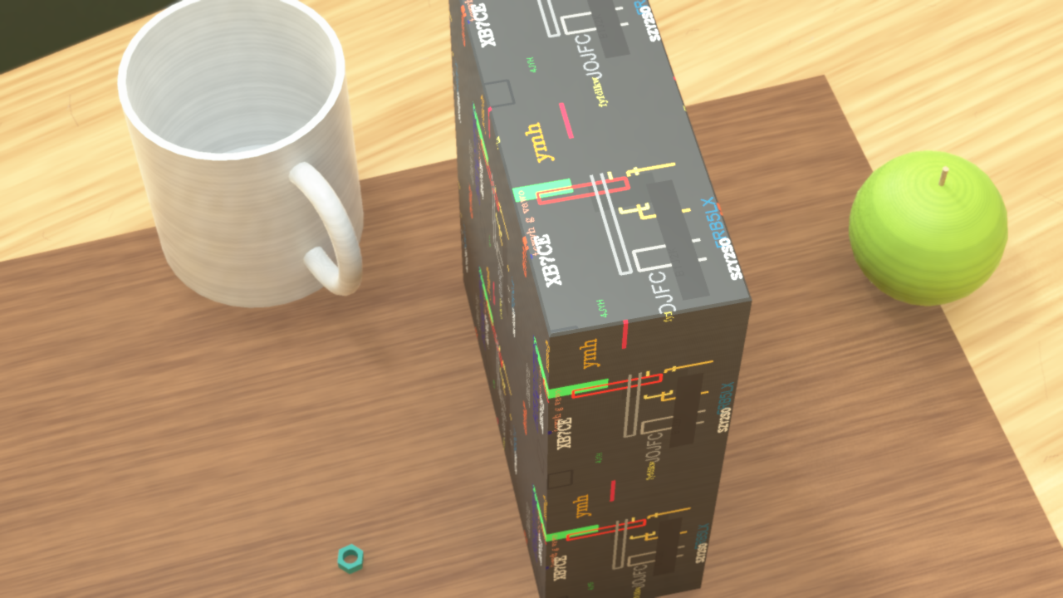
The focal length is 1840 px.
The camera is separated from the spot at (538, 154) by 23.2 inches.
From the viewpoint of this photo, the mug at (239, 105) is 32.5 inches away.
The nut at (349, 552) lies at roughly 28.9 inches from the camera.
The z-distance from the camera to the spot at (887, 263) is 30.3 inches.
